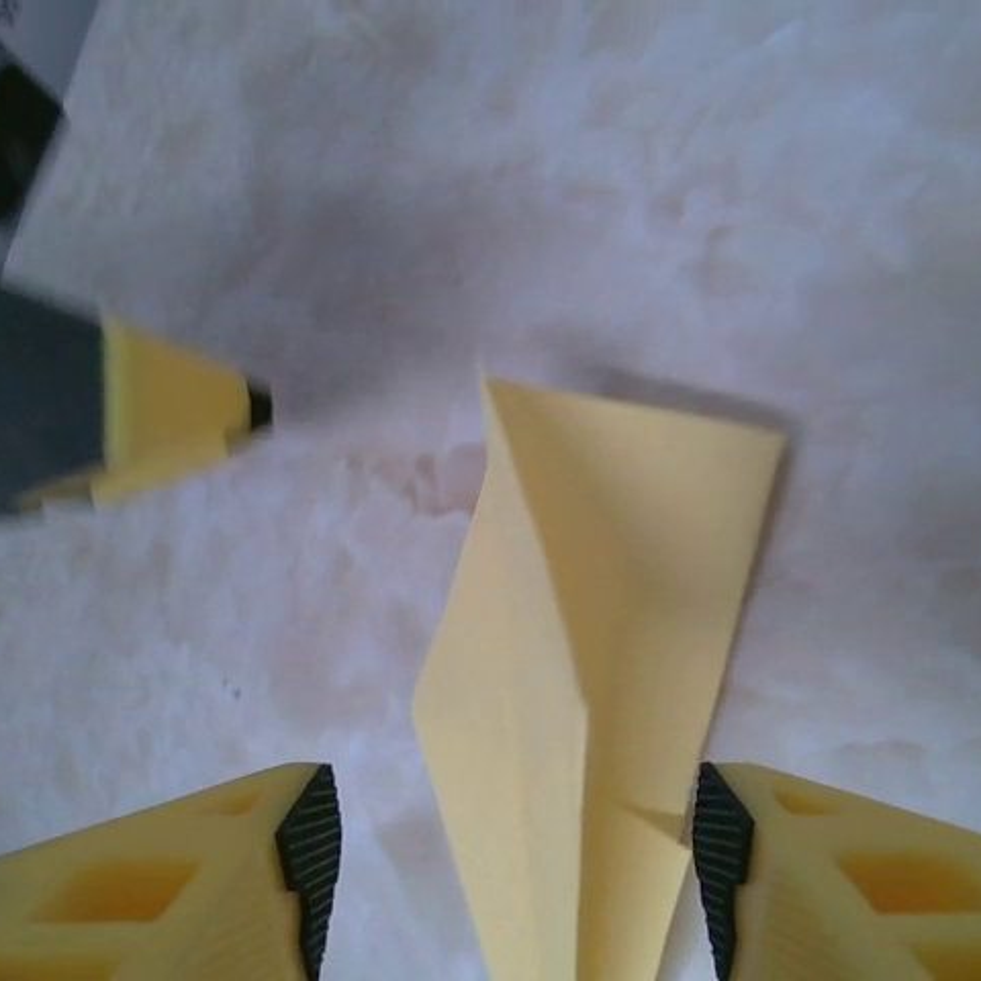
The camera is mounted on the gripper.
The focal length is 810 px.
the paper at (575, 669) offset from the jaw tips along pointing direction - 10.8 centimeters
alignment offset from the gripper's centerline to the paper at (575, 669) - 1.7 centimeters right / 6.4 centimeters down
